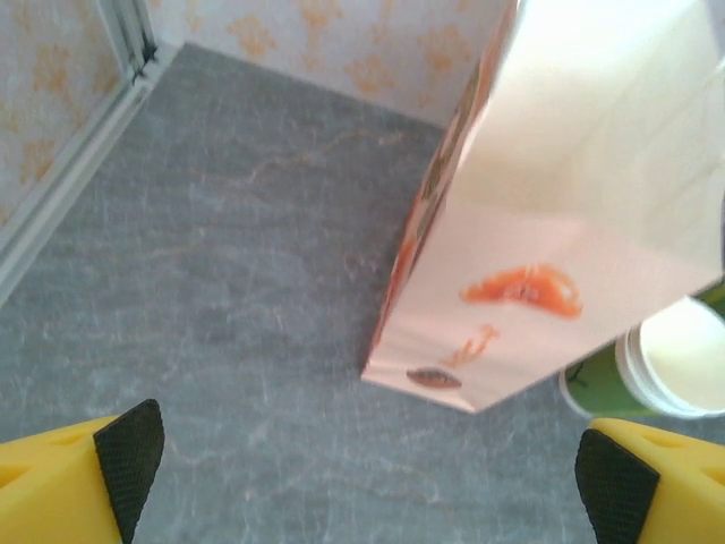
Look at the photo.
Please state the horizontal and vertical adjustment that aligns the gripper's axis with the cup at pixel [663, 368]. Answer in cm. 23.2 cm to the right, 14.3 cm down
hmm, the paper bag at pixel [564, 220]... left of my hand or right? right
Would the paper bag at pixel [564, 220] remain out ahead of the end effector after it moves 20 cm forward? nope
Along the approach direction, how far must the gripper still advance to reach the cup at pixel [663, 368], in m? 0.209 m
